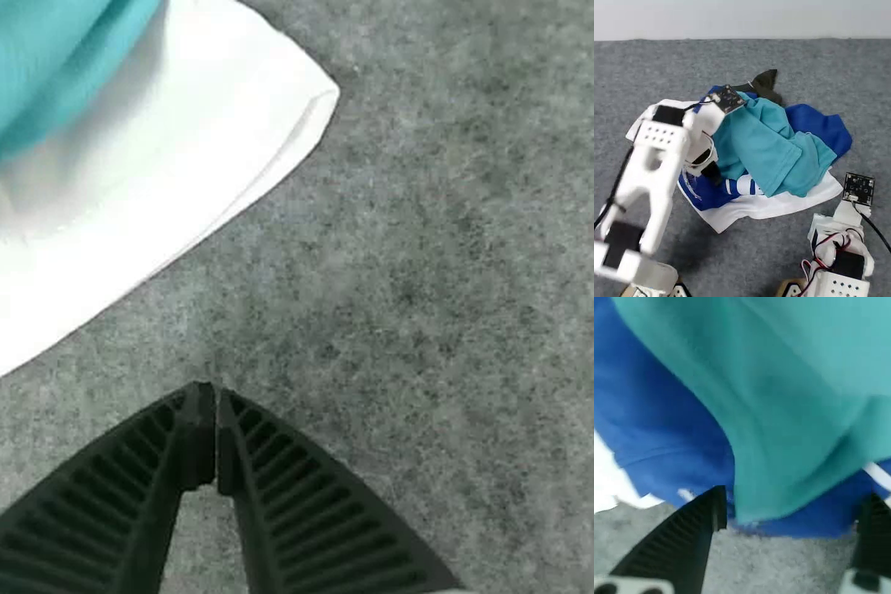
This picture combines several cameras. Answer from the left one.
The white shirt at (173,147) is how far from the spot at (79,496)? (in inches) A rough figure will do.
3 in.

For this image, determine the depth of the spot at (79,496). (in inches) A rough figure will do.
4 in.

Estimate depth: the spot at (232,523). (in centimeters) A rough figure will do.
13 cm.

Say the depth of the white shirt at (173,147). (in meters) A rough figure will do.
0.14 m.

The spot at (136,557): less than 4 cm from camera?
No.

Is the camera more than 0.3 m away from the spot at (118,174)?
No.

